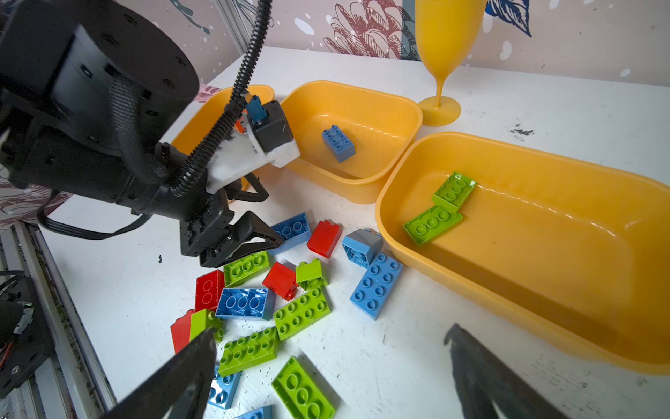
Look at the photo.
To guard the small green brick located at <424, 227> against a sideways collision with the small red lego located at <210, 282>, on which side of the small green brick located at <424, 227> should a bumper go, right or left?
left

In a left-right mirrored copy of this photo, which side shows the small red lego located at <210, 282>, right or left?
right

